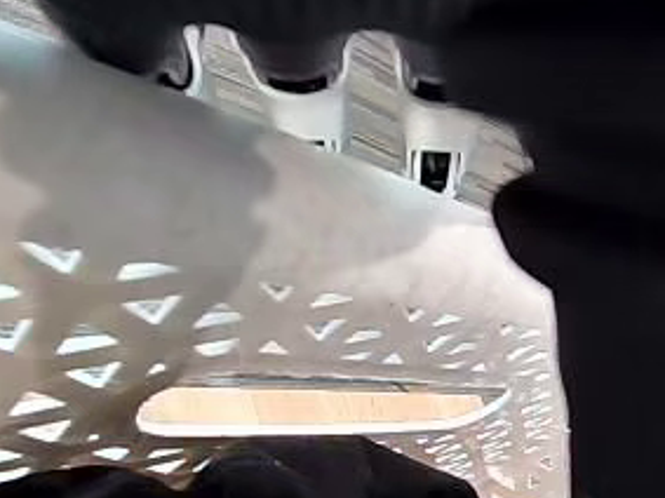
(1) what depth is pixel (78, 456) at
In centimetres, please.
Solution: ~13.1 cm
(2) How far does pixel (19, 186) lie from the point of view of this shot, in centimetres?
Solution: ~8.5 cm
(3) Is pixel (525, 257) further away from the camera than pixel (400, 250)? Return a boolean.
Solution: False
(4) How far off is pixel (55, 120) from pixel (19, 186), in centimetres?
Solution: ~0.8 cm
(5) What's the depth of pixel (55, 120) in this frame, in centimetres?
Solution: ~8.3 cm
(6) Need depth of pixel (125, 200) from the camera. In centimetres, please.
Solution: ~9.2 cm
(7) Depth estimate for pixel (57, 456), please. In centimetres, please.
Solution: ~12.9 cm
